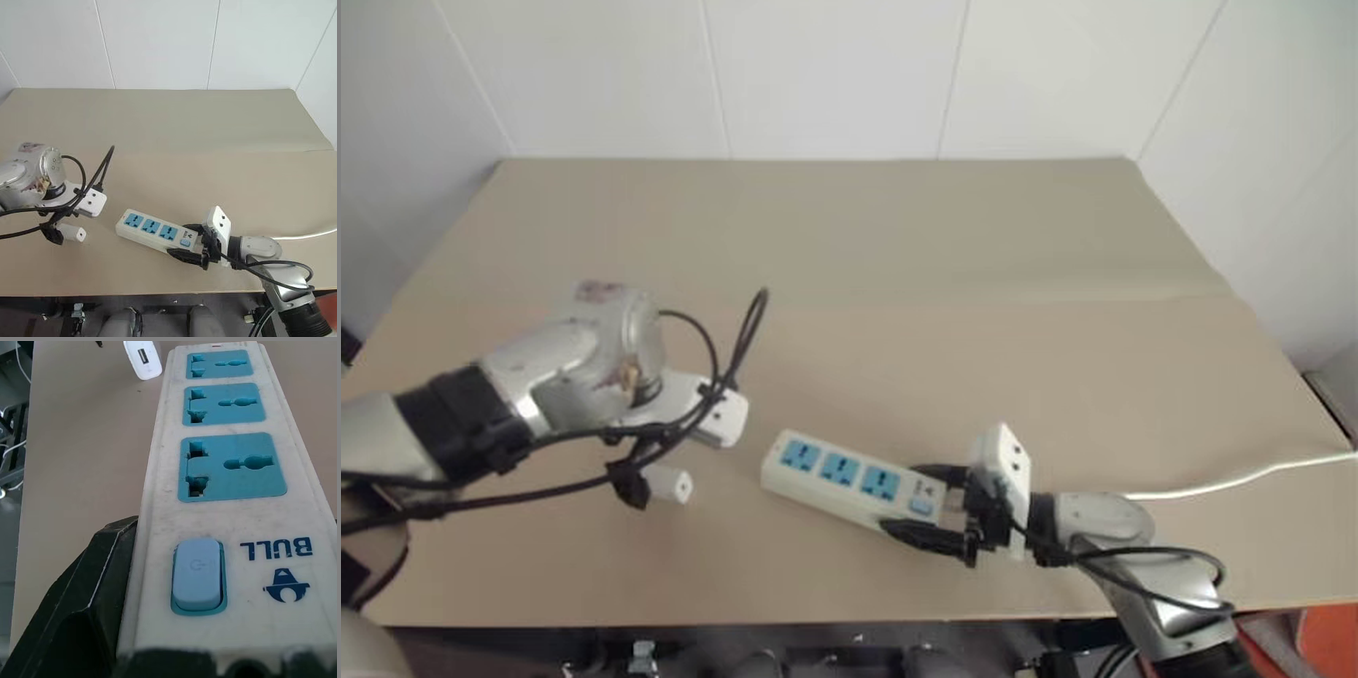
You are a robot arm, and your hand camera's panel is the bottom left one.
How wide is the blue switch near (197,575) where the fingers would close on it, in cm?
roughly 1.2 centimeters

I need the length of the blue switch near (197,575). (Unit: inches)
roughly 0.7 inches

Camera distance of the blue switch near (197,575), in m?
roughly 0.068 meters

